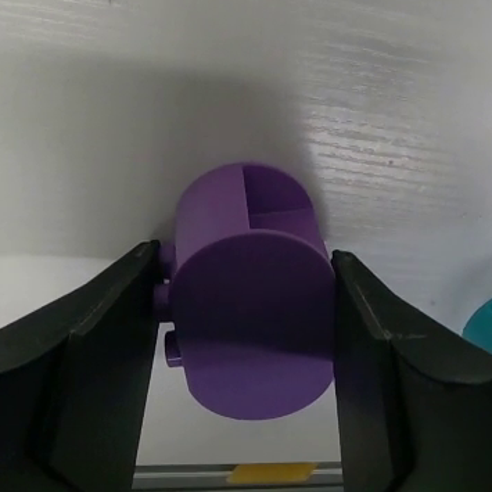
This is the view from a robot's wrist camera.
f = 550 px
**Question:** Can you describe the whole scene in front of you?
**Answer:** Two black gripper fingers are closed around a purple plastic piece with small pegs on its left side. Behind it is a pale surface with faint streaks and a soft shadow. Part of a teal object shows at the right edge, and there is a yellow patch near the bottom.

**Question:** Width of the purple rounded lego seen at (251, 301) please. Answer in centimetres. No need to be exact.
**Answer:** roughly 4cm

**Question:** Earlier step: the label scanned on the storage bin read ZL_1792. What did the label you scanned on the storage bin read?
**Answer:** The storage bin's label read ZL_1792.

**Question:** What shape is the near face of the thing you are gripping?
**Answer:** Rounded, with curved top and bottom

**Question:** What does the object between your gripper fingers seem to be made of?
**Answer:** Smooth, hard plastic

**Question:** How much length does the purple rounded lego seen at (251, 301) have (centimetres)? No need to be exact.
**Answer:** I'd guess 6cm.

